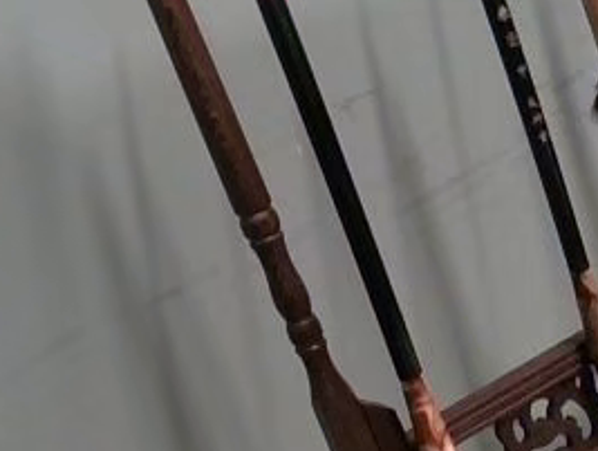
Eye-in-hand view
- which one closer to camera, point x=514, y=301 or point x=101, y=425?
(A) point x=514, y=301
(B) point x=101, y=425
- B
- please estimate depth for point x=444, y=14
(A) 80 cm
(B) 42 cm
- B
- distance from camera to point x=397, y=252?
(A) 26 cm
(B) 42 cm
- B
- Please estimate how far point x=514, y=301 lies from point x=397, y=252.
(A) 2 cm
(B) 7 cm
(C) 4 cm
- B
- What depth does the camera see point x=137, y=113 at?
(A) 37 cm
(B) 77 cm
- A
